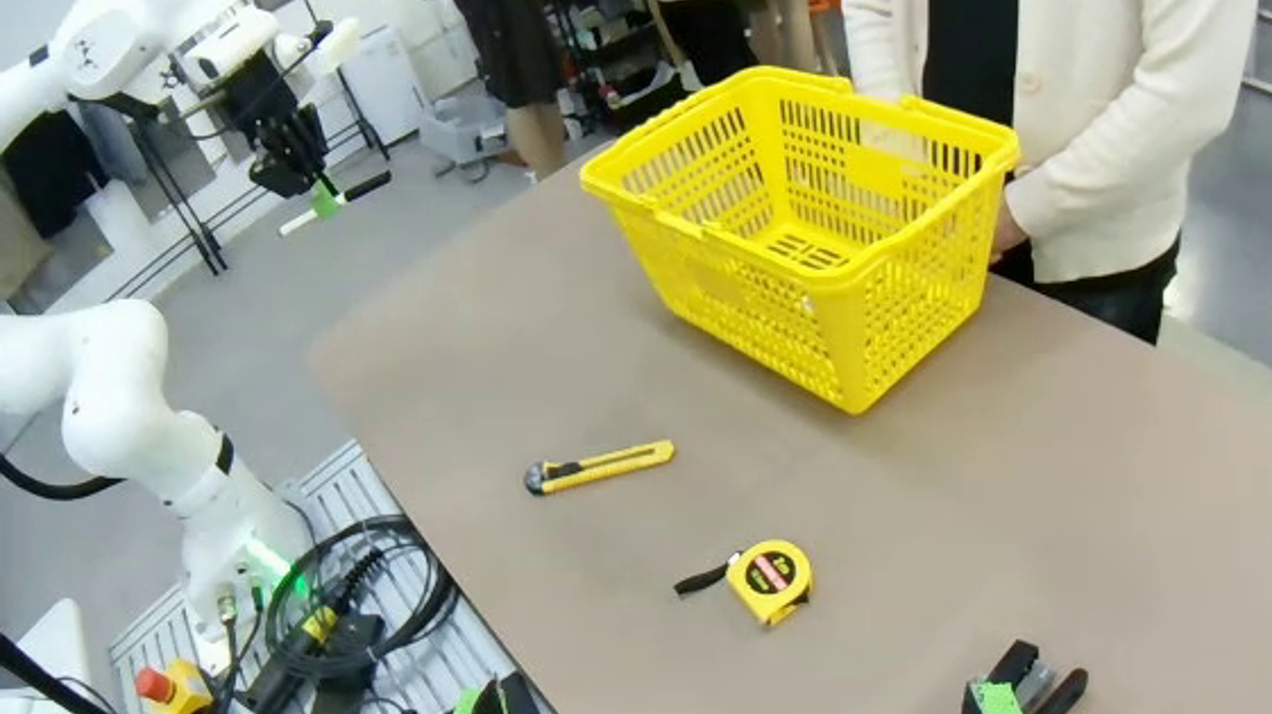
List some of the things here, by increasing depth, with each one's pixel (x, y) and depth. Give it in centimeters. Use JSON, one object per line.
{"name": "yellow tape measure", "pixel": [772, 579], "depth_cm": 61.2}
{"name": "yellow utility knife", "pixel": [543, 479], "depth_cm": 74.8}
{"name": "red emergency stop button", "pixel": [150, 683], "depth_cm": 75.4}
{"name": "yellow plastic basket", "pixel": [824, 232], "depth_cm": 90.2}

